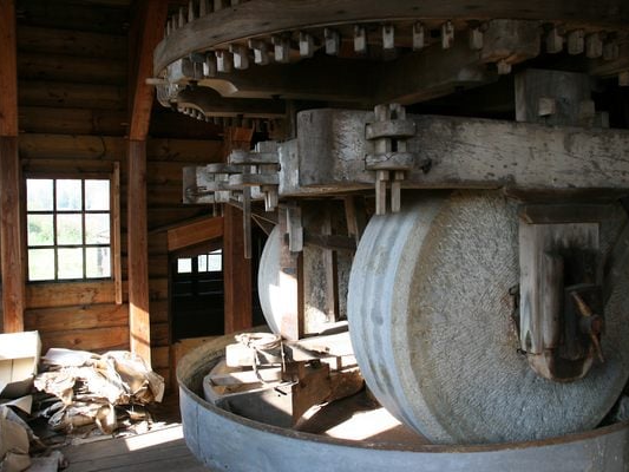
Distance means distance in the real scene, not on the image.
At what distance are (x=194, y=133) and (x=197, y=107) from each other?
4.42 metres

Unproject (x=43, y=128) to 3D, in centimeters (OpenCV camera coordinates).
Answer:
(-290, -115, 701)

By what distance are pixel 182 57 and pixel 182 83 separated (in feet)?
0.80

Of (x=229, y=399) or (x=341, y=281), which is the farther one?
(x=341, y=281)

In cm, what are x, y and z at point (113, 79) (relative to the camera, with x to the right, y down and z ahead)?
(-219, -170, 715)

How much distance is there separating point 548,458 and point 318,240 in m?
1.53

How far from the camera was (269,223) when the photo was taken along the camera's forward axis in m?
4.42

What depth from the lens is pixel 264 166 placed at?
2.39 meters

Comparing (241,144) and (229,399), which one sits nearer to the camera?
(229,399)

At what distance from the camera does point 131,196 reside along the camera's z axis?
6967mm

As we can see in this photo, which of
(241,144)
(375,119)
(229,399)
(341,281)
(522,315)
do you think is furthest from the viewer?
(241,144)

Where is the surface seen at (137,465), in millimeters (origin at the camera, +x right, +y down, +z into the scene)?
(-1252, 1623, 4639)

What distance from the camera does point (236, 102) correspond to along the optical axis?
3.40 meters

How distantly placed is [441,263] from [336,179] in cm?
56

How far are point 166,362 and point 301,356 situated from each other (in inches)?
184

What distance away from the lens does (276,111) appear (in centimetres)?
350

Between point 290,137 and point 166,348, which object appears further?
point 166,348

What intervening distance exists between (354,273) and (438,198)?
18.4 inches

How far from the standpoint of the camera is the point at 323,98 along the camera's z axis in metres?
3.06

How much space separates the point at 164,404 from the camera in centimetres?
726

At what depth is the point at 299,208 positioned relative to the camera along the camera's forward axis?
3258mm

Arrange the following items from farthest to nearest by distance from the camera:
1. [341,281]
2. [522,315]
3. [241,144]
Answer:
[241,144] → [341,281] → [522,315]

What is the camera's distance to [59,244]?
7.31 m
